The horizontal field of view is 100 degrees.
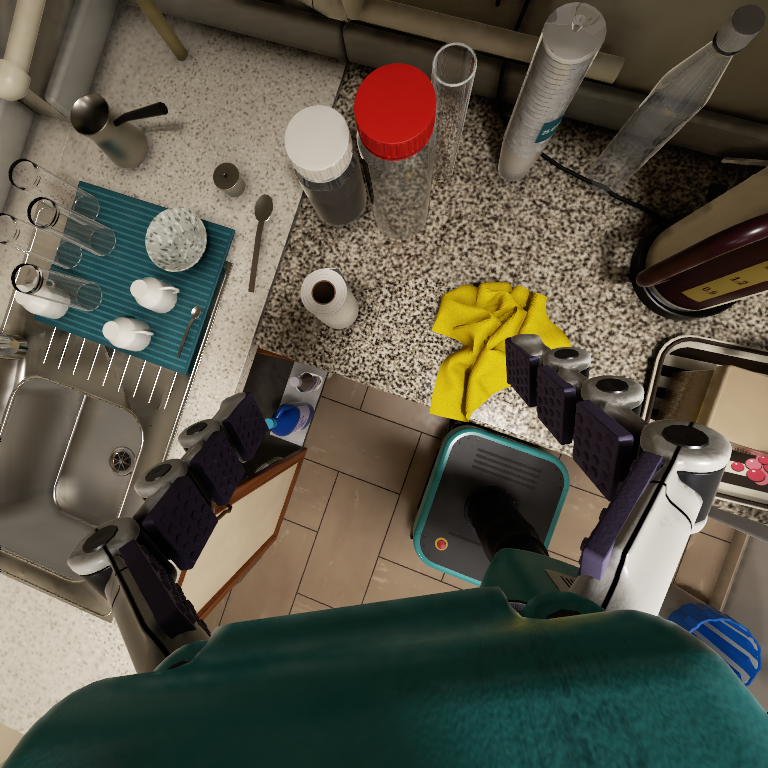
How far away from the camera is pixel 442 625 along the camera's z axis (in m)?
0.041

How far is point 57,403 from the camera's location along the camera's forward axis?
72.9 cm

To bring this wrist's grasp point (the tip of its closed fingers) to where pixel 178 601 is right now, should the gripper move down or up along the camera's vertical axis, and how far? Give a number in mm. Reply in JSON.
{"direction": "down", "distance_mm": 44}

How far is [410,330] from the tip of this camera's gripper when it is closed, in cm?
44.2

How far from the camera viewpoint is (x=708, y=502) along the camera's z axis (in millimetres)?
71

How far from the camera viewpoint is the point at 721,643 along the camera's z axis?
1204mm

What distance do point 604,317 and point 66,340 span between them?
1007 mm

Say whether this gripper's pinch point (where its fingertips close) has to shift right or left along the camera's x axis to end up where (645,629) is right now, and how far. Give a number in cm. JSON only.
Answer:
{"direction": "right", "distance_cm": 3.0}

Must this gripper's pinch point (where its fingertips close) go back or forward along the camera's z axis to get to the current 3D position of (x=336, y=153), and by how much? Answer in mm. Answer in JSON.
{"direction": "forward", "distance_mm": 290}

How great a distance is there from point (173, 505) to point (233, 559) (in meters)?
1.108

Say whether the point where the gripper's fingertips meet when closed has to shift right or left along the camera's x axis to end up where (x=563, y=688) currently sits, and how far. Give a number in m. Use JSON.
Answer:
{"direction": "right", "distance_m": 0.019}

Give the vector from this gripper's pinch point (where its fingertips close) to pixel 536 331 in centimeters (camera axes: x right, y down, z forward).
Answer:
(25.5, -8.8, 38.1)

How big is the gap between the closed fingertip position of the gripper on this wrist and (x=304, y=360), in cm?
47.0

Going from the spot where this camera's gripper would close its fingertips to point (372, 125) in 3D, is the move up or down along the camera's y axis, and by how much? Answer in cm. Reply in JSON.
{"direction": "up", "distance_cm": 29.0}

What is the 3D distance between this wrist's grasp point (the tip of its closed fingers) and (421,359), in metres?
0.434

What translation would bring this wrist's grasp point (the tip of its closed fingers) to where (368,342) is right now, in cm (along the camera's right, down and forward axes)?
(-2.6, -7.6, 43.5)

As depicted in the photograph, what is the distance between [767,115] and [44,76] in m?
1.201

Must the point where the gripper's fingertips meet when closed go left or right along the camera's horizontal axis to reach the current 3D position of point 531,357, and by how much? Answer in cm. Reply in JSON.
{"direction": "right", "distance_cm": 5.7}

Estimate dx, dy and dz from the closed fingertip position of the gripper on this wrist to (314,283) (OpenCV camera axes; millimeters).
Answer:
(-103, -153, 337)

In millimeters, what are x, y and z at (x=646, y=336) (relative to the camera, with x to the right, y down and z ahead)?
(444, -80, 543)
